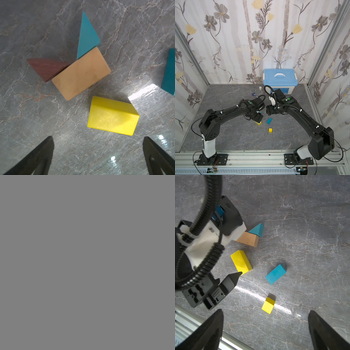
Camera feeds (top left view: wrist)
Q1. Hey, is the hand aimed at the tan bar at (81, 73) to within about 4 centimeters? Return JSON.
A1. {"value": false}

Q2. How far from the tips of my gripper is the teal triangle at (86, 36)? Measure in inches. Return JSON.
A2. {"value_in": 3.7}

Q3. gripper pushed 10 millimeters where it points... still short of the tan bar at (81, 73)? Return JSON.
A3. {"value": true}

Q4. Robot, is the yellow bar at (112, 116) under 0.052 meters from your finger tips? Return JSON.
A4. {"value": true}

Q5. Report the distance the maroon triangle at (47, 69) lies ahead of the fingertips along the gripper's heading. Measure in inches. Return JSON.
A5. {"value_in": 1.3}

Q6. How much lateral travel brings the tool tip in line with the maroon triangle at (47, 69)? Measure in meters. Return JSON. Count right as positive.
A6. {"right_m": -0.050}

